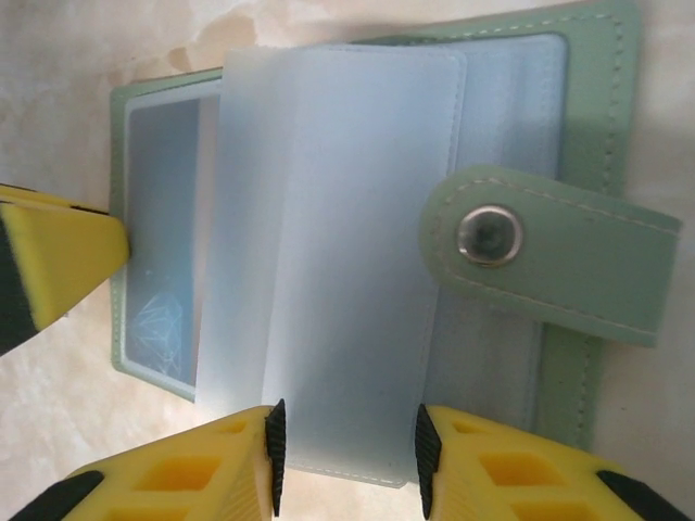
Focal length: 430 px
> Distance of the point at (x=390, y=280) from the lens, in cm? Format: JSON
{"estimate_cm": 9.5}
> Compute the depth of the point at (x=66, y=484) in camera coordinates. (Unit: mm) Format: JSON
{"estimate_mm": 61}
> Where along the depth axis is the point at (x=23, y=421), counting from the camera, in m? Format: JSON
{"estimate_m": 0.211}
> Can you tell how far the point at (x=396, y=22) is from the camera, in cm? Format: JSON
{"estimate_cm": 10.5}
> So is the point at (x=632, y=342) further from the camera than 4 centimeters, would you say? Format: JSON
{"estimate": true}
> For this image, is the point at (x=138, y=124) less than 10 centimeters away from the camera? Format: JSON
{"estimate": false}
